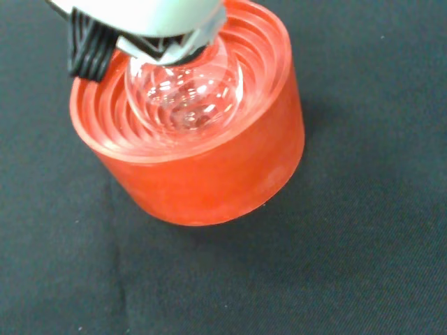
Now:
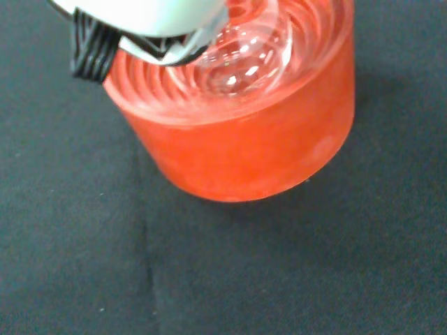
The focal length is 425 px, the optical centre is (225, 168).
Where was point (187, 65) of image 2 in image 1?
[153, 105]
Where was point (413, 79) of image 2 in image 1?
[356, 111]
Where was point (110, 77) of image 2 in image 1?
[82, 118]
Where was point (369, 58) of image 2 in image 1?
[318, 92]
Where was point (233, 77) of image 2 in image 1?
[194, 114]
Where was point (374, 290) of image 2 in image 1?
[320, 302]
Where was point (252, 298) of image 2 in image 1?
[215, 313]
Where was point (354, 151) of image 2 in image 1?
[304, 176]
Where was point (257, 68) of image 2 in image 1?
[214, 105]
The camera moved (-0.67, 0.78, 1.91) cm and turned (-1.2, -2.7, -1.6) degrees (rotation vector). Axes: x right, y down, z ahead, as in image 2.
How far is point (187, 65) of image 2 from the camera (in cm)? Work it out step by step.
Same point in image 1: (153, 105)
Lens distortion: small
With the camera's turn undone = (153, 105) rotated by (1.2, 2.7, 1.6) degrees = (175, 95)
Parallax in y = 95 − 65 = 30 px
Pixels from centre = 95 − 168 = -73 px
Depth = (focal length × move down − pixels from centre × move ahead) ÷ parallax = (425 × 0.78 − (-73) × 1.91) ÷ 30 = (331.5 − (-139.43)) ÷ 30 = 470.93 ÷ 30 = 15.7 cm
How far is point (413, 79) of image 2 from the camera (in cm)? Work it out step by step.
Same point in image 1: (356, 111)
Lens distortion: small
With the camera's turn undone = (356, 111) rotated by (1.2, 2.7, 1.6) degrees = (380, 105)
Parallax in x = 380 − 413 = -33 px
Pixels from centre = 380 − 225 = 155 px
Depth = (focal length × move right − pixels from centre × move ahead) ÷ parallax = (425 × (-0.67) − 155 × 1.91) ÷ (-33) = (-284.75 − 296.05) ÷ (-33) = -580.8 ÷ (-33) = 17.6 cm
